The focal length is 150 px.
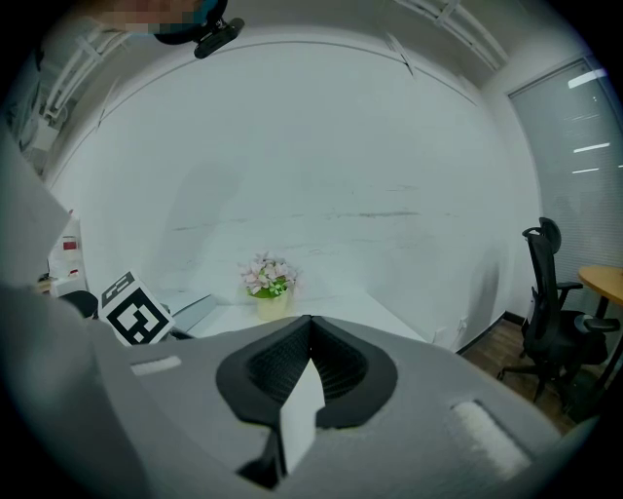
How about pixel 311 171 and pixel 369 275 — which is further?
pixel 369 275

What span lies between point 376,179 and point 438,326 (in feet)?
2.74

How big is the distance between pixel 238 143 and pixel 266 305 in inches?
22.56

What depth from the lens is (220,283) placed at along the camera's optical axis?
491 mm

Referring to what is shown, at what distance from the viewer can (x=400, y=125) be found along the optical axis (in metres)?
0.49

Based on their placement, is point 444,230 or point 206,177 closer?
point 206,177

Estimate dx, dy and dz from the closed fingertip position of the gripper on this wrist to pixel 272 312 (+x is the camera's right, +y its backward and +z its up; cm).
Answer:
(-10.7, -28.6, -13.6)

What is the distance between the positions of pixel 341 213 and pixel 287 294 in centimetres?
32.3

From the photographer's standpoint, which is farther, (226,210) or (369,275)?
(369,275)

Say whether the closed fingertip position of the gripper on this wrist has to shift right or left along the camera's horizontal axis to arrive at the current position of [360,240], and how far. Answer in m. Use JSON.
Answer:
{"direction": "right", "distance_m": 0.184}

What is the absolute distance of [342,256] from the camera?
518 millimetres

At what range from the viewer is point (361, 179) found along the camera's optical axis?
49.9cm

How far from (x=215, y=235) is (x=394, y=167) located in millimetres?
734

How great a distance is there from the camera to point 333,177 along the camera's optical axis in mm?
491

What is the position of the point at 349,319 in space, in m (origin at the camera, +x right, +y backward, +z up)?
(0.108, -0.387, -0.207)

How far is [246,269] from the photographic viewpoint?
0.40 meters

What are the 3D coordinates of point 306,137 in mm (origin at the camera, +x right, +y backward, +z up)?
(-21, -469, 398)

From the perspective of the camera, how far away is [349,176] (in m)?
0.49

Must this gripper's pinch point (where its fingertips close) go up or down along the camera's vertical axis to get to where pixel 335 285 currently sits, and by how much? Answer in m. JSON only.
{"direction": "down", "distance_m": 0.089}

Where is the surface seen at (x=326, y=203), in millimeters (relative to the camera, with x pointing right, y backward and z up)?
(51, -497, 150)

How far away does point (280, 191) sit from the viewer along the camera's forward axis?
48.1 cm

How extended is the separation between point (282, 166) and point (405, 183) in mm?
484

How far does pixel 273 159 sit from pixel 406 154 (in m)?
0.55

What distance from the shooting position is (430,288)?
567 mm

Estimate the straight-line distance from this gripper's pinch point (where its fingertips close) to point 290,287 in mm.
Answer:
342
